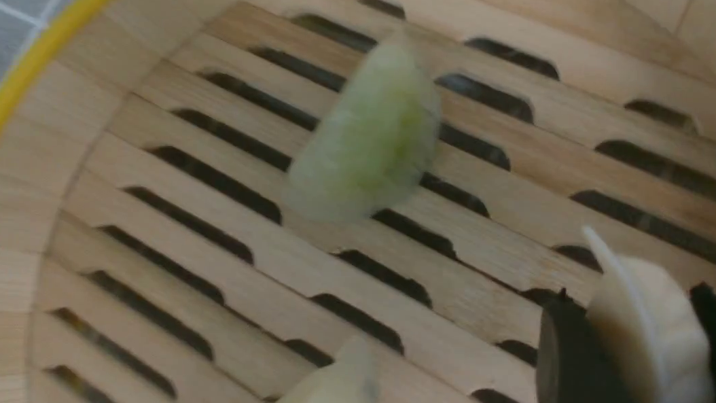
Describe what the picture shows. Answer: A wrist camera looks down into a round, slatted wooden steamer with a greenish dumpling on it, a paler one held by the dark gripper at the right, and part of another pale piece at the bottom edge.
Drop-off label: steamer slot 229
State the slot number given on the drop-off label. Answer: The drop-off label gives slot 229.
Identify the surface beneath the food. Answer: A slatted wooden steamer basket
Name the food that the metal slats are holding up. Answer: The slats look wooden rather than metal, and they hold what looks like a dumpling.
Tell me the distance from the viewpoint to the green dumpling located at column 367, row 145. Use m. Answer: 0.175 m.
